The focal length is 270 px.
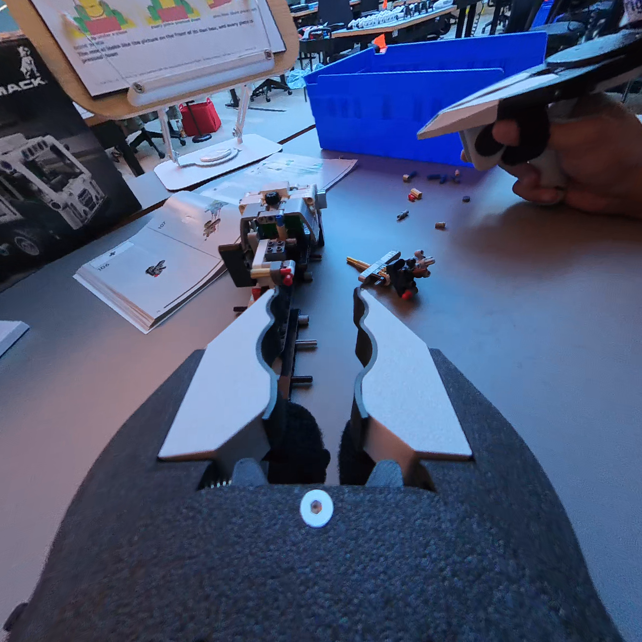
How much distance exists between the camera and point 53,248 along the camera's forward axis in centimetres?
35.3

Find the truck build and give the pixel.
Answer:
(278, 236)

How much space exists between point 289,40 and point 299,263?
0.429 metres

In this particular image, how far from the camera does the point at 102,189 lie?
1.242 feet

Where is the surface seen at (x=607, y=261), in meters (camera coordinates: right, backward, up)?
(0.244, -0.230, 0.051)

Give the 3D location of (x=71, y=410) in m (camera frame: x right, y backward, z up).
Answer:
(-0.191, -0.206, -0.068)

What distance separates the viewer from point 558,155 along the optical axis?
0.800 ft

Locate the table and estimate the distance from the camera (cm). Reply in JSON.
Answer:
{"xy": [521, 347], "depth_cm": 19.0}

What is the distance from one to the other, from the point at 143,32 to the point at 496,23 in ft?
17.985

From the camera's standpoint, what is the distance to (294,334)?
21.6cm

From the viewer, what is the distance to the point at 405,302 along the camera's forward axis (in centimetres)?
23.1

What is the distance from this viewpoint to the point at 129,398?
206 millimetres

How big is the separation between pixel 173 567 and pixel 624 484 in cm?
20.4

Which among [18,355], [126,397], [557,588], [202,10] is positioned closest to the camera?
[557,588]

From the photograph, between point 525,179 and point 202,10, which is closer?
point 525,179

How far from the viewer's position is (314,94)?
1.371 feet

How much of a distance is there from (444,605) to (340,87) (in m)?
0.513

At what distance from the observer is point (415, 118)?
0.362m

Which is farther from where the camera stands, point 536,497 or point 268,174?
point 268,174
